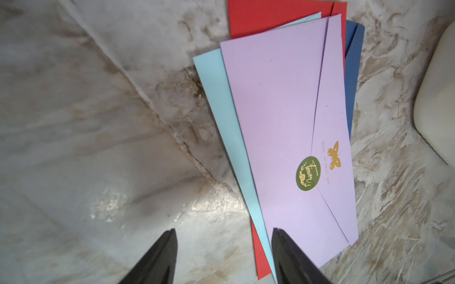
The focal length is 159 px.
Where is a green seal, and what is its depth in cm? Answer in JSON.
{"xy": [308, 173], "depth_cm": 15.6}
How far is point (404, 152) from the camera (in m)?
0.219
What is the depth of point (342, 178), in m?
0.177
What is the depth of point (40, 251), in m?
0.091
